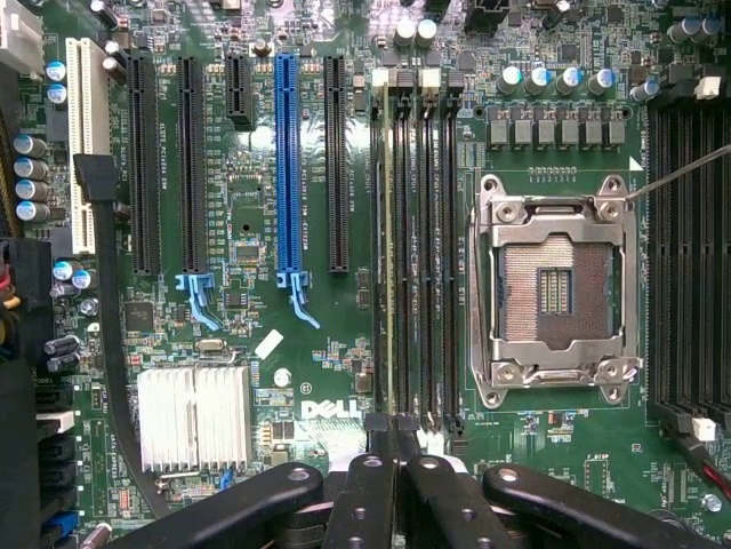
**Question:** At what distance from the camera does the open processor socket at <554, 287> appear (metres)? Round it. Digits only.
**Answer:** 0.20

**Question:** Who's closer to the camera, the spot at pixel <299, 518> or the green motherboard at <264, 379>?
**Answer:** spot at pixel <299, 518>

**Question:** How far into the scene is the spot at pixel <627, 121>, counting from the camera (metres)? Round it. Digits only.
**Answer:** 0.20

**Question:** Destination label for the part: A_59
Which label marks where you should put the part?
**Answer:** A_59

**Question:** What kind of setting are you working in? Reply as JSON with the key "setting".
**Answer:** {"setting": "inside of a computer, over its main circuit board"}

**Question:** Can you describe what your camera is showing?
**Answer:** Your black gripper reaches over a green Dell circuit board with expansion slots, memory slots, a silver heatsink and a metal-framed processor socket.

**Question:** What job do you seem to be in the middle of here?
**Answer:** Handling a memory module at its slot

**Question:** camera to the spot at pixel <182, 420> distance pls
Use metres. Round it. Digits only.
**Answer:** 0.19

